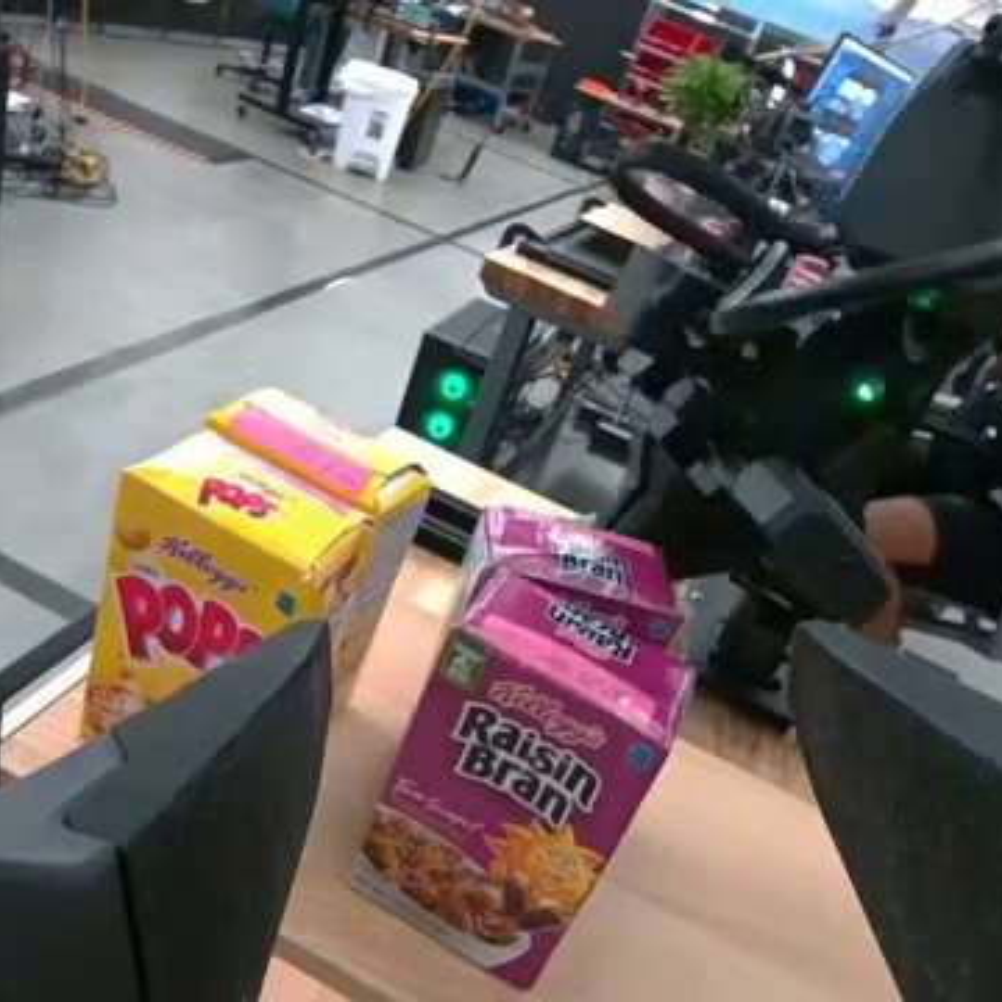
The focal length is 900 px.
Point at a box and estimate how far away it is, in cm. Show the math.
Pixel: (538, 730)
Edges: (413, 714), (622, 832)
Size in the image = √((622 - 413)² + (832 - 714)²) = 240 px
Actual size ≈ 7.2 cm
Depth = focal length · actual size / size in the image = 900 · 7.2 / 240 = 27.0 cm
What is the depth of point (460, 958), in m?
0.308
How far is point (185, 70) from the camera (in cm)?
566.4
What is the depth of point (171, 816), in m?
0.063
